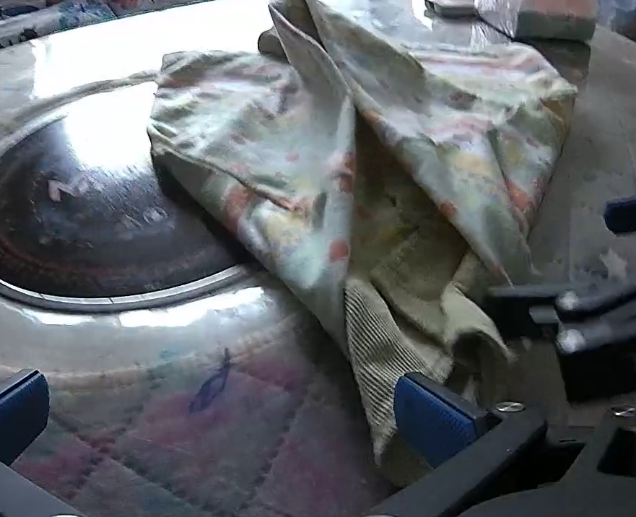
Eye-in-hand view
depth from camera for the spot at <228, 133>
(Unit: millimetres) 303 mm
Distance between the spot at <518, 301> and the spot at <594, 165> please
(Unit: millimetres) 199 mm
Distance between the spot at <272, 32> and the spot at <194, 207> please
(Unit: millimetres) 227 mm
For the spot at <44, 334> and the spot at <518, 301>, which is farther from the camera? the spot at <44, 334>
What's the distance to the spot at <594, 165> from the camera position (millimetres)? 324 mm
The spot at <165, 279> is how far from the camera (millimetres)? 242 mm
